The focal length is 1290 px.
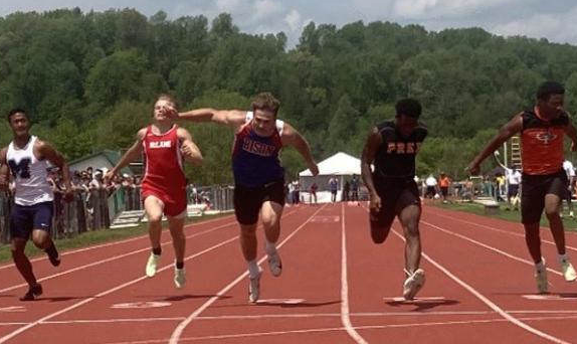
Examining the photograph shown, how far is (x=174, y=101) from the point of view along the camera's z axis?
12626mm

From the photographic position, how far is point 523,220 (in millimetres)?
12319

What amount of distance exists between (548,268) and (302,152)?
5580 millimetres

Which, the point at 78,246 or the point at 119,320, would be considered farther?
the point at 78,246

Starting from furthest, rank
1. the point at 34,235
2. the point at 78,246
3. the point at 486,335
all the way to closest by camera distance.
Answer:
the point at 78,246 > the point at 34,235 > the point at 486,335

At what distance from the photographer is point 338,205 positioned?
68.0 m

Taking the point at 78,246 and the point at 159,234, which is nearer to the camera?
the point at 159,234

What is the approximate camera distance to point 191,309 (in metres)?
11.6

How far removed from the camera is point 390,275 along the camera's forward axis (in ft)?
50.2

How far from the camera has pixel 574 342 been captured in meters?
8.56

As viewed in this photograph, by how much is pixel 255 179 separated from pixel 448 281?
3.53 metres

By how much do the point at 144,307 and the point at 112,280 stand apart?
3975 millimetres

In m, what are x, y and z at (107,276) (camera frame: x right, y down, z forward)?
(-2.31, 1.32, 16.56)

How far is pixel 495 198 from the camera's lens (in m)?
57.5

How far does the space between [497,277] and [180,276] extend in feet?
12.7

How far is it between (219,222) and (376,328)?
31.5 m

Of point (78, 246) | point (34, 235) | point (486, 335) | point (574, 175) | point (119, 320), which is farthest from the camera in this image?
point (574, 175)

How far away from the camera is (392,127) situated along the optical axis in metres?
11.4

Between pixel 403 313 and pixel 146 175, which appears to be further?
pixel 146 175

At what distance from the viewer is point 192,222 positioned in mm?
42635

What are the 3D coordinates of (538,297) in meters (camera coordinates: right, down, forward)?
(2.30, 1.15, 11.85)

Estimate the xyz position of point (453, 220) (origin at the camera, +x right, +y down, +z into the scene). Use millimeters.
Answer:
(4714, 1391, 36748)

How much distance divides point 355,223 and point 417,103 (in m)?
24.3
